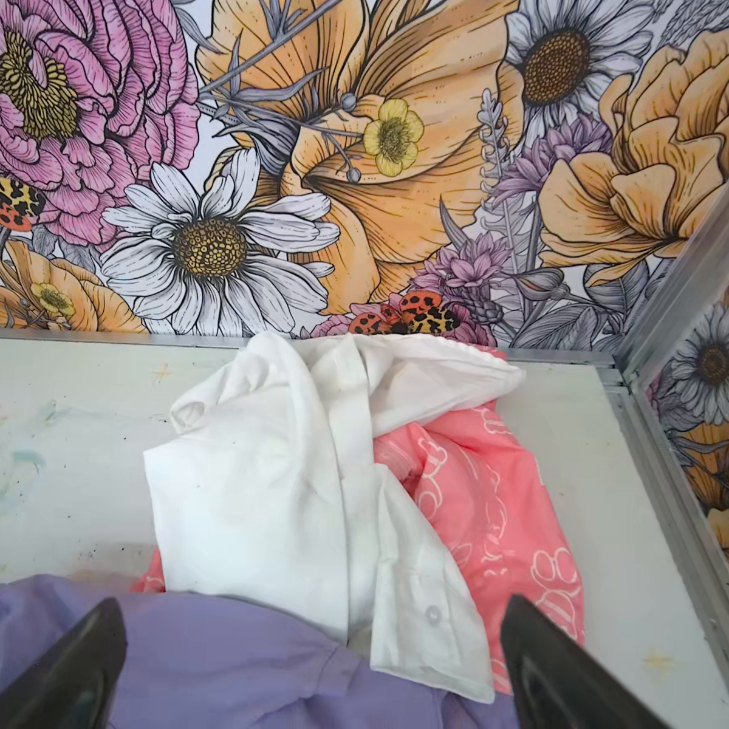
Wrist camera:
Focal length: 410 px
the coral-pink patterned cloth at <485, 505> sideways distance from gripper:
right 0.151m
